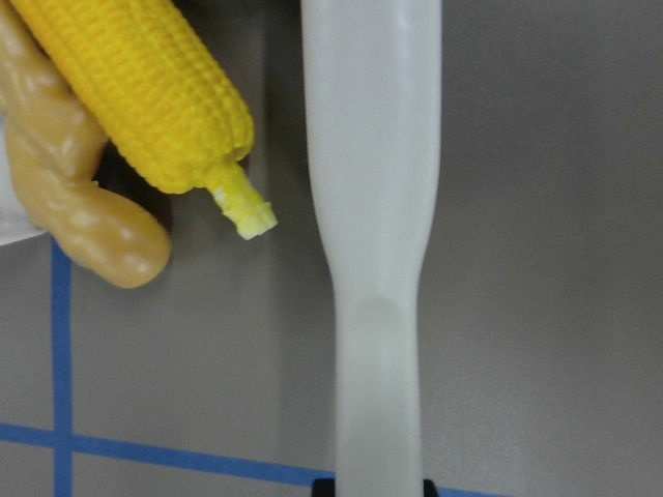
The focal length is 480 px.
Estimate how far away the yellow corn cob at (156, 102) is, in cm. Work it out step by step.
True size ≈ 4.8 cm
Endpoints: (111, 136), (214, 60)
Size in pixels = √((214 - 111)² + (136 - 60)²) = 128 px
Distance = focal length · true size / size in pixels = 480 · 4.8 / 128 = 18.0 cm
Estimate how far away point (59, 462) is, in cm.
24.7
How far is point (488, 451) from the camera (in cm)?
22.8
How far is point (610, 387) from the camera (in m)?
0.217
